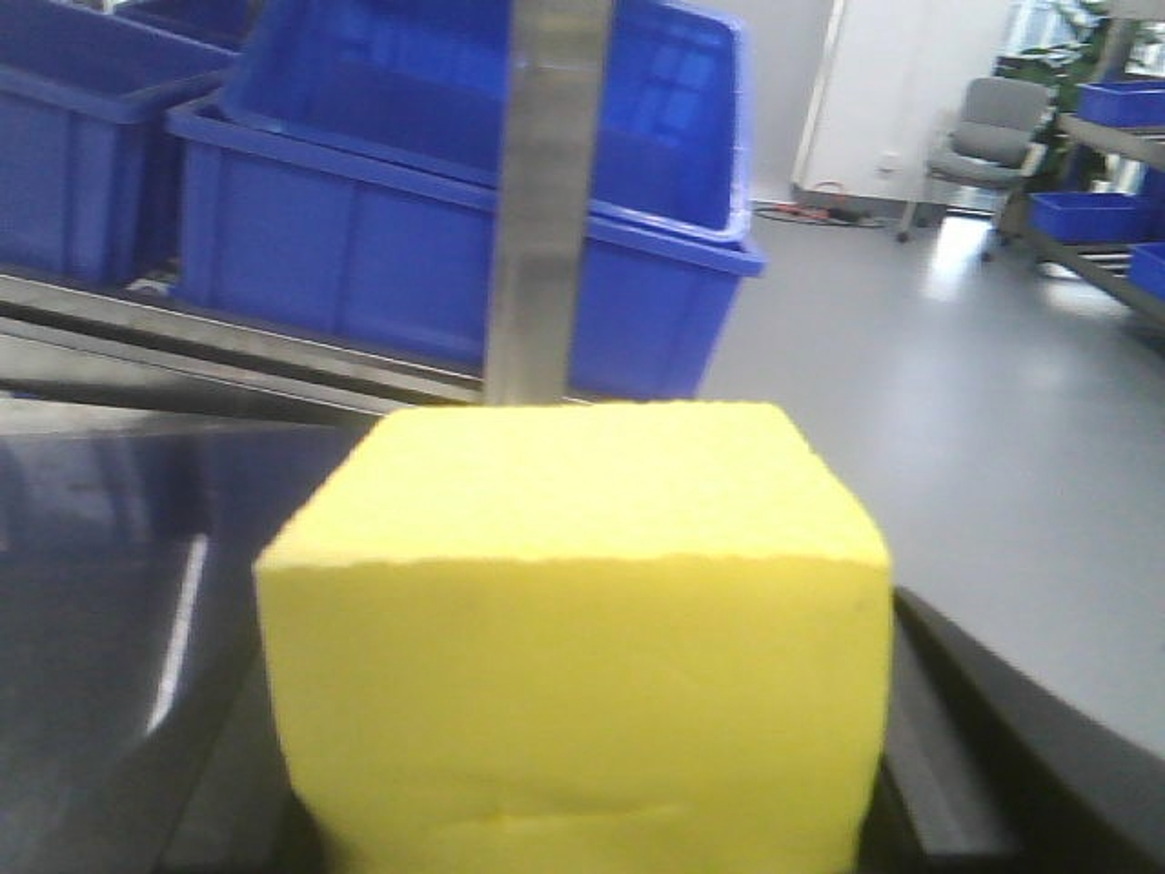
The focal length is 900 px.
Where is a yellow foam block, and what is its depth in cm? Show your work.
Location: (585, 621)
Edge pixels: (263, 637), (891, 637)
Apparent span = 891 − 263 = 628 px
True span ≈ 5.4 cm
Depth = focal length × true span ÷ apparent span = 900 × 5.4 ÷ 628 = 7.7 cm
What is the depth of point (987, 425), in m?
2.678
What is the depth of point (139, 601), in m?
0.451
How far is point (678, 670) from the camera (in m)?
0.076
